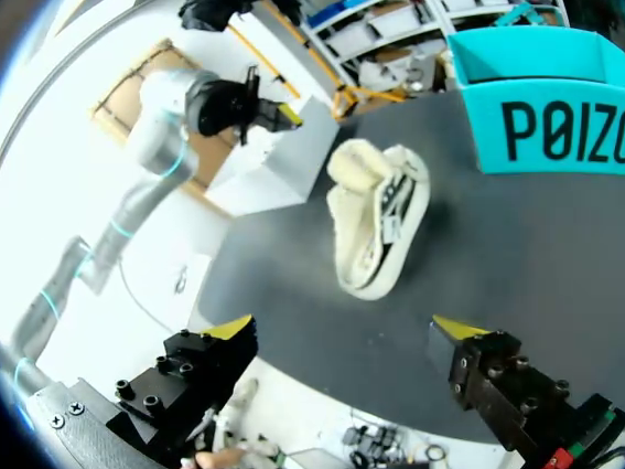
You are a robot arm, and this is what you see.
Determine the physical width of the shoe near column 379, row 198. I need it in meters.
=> About 0.12 meters.
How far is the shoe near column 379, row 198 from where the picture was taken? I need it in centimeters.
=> About 28 centimeters.
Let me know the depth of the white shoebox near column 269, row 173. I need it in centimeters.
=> About 47 centimeters.
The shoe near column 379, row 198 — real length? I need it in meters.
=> About 0.19 meters.
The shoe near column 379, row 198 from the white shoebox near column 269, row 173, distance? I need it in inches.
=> About 12 inches.
